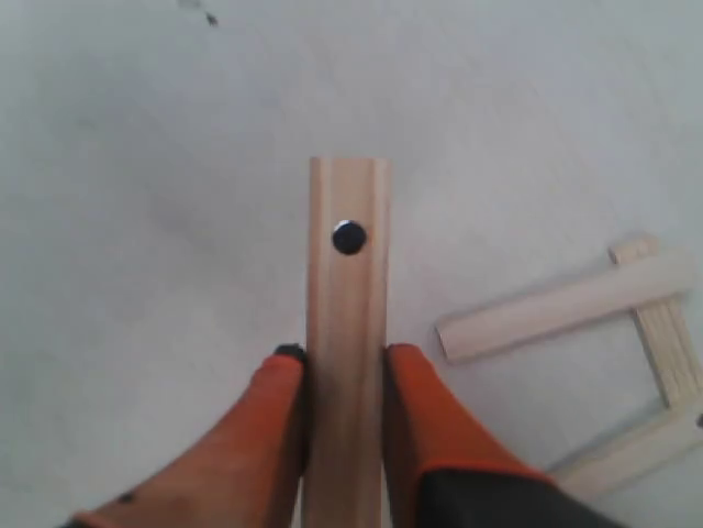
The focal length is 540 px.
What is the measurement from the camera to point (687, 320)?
0.24 m

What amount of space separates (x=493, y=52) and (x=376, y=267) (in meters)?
0.14

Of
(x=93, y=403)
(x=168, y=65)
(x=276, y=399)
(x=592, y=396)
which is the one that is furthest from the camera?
(x=592, y=396)

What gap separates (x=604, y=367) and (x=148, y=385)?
19.8 cm

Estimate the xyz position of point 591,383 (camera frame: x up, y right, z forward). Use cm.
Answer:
(-6.4, 10.8, 24.5)

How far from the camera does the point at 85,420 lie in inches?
8.93

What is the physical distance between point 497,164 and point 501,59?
4.1cm

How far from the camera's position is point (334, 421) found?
8.4 cm

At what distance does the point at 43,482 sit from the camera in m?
0.23

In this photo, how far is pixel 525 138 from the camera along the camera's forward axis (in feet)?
0.73

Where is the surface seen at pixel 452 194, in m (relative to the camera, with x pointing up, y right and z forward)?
(0.019, 0.042, 0.223)

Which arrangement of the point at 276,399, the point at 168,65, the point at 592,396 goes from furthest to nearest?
1. the point at 592,396
2. the point at 168,65
3. the point at 276,399

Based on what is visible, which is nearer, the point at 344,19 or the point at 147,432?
the point at 344,19

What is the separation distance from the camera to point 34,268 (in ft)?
0.70

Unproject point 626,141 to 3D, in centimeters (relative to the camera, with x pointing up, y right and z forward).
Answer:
(4.1, 11.4, 22.5)

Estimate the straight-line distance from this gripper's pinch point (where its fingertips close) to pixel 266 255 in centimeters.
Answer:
10.9

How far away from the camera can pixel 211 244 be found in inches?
8.55

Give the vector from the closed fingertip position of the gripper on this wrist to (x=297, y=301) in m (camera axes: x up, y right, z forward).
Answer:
(0.007, -0.022, 0.105)

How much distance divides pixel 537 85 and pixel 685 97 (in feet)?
0.21

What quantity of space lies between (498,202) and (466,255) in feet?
0.08

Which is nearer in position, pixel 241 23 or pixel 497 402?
pixel 241 23

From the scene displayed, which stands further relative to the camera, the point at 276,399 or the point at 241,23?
the point at 241,23

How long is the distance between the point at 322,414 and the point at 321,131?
0.14 metres

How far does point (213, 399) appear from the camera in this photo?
23.0 cm

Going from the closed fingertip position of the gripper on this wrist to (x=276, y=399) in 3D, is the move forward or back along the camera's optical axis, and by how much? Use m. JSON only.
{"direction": "back", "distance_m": 0.031}

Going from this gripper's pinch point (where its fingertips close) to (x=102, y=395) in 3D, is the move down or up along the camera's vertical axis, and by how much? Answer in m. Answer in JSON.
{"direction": "down", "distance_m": 0.032}

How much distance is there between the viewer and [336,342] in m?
0.11
